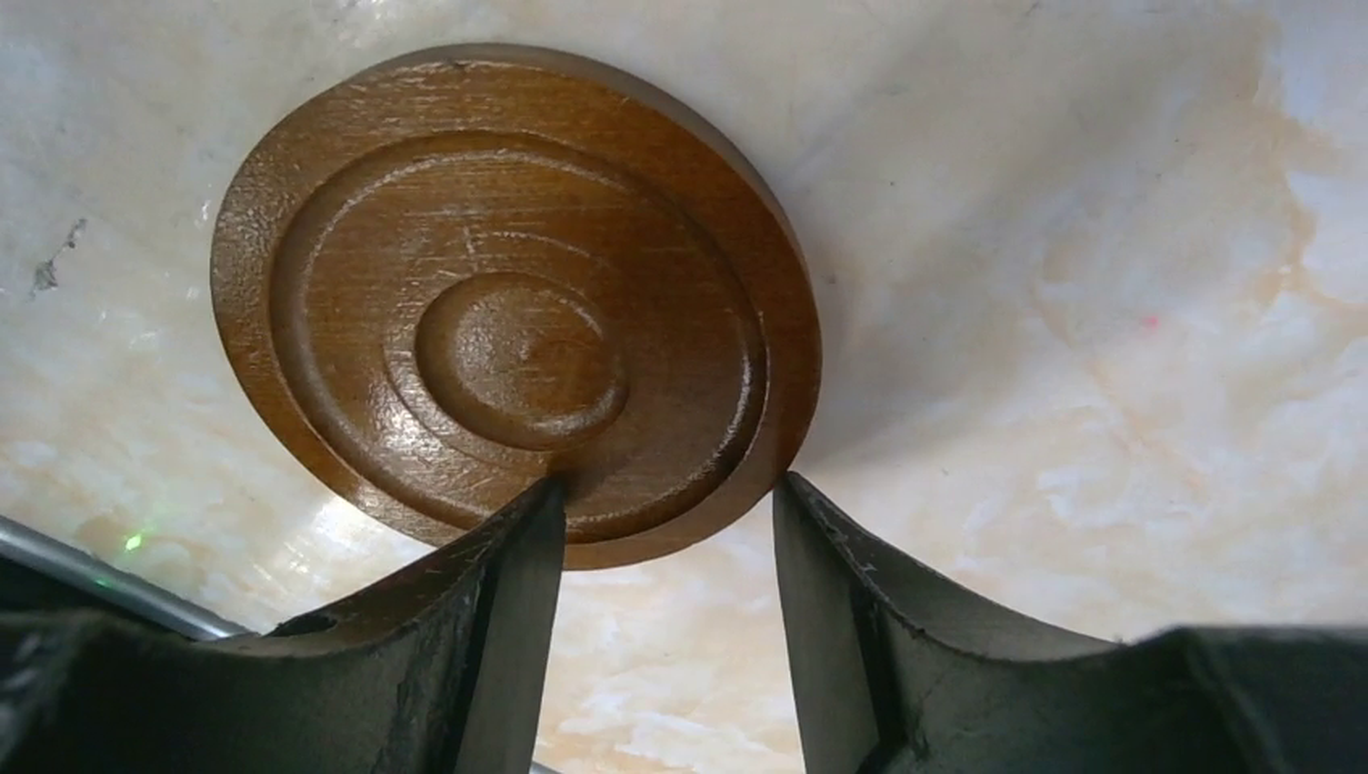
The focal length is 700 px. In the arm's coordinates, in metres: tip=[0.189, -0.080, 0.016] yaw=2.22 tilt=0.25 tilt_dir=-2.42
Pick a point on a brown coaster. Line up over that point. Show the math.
Brown coaster: pixel (515, 310)
Spot straight below the gripper: (666, 487)
Offset right in the picture ≈ -0.027 m
Offset up in the picture ≈ 0.041 m
Picture right, in the arm's axes = (cos(yaw), sin(yaw)) = (cos(2.22), sin(2.22)) = (-0.605, 0.797)
Picture up, in the arm's axes = (-sin(yaw), cos(yaw)) = (-0.797, -0.605)
Move = offset right · picture right + offset up · picture up = -0.027 · (-0.605, 0.797) + 0.041 · (-0.797, -0.605) = (-0.016, -0.046) m
Target = tip + move = (0.189, -0.080) + (-0.016, -0.046) = (0.173, -0.126) m
Distance to move = √((-0.016)² + (-0.046)²) = 0.049 m
Lined up before the move (within 0.02 m)? 0.049 ≥ 0.02, so no
